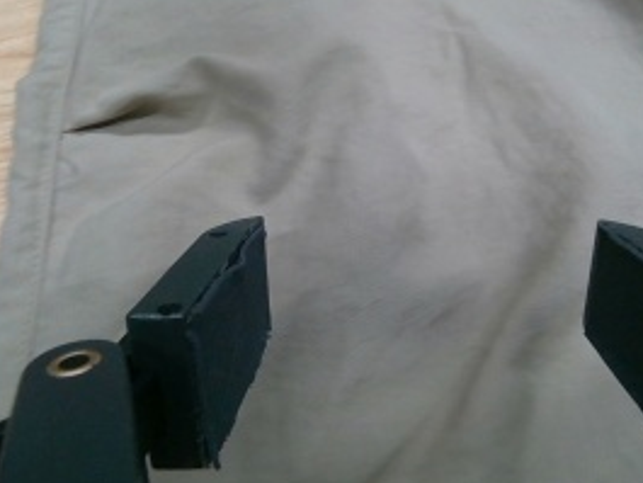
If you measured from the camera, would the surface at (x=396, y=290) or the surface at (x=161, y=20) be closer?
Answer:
surface at (x=396, y=290)
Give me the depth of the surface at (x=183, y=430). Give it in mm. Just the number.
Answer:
72
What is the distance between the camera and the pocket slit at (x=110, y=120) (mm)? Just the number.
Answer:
152
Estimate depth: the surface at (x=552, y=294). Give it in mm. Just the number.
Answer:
121
